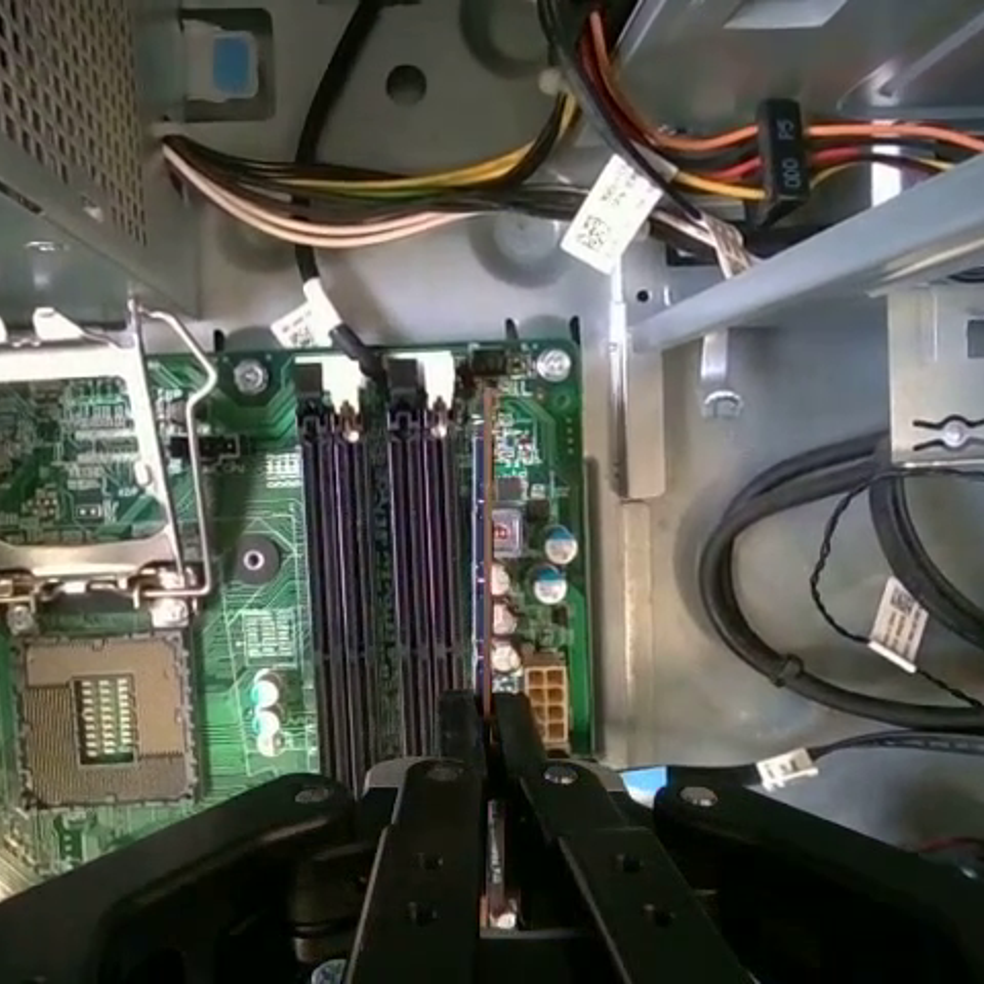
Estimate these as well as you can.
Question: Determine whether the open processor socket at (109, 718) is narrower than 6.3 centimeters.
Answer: yes

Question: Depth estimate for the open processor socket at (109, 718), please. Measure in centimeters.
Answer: 19.4 centimeters

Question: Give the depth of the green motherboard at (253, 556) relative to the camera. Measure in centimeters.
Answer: 19.3 centimeters

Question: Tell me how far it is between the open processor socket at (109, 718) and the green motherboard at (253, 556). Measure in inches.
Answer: 2.1 inches

